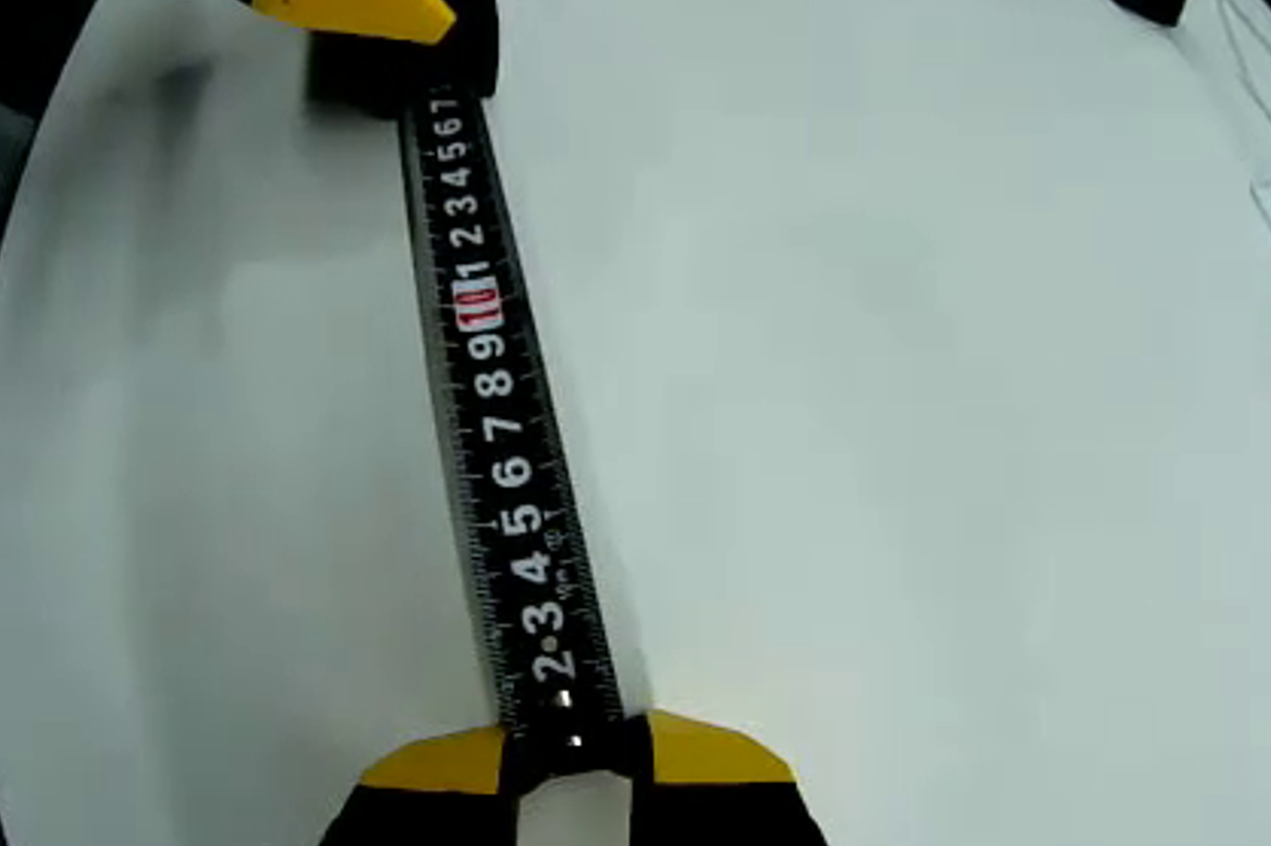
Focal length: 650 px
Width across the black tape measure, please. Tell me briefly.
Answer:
Best guess: 22 mm.
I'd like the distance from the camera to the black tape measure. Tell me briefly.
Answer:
About 114 mm.
